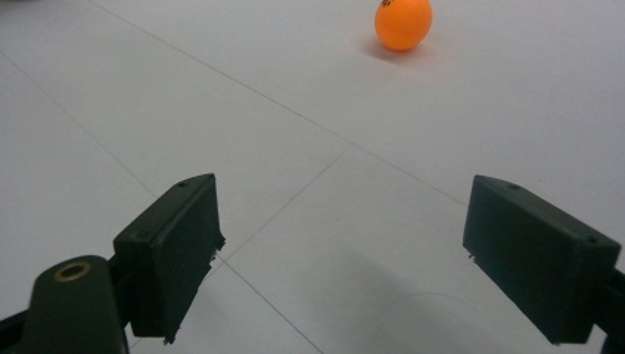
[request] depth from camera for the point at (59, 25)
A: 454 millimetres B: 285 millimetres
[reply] B
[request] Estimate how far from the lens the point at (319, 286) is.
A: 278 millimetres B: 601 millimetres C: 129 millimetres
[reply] C
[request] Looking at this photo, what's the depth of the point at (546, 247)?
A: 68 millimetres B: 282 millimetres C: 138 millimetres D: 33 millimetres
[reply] A
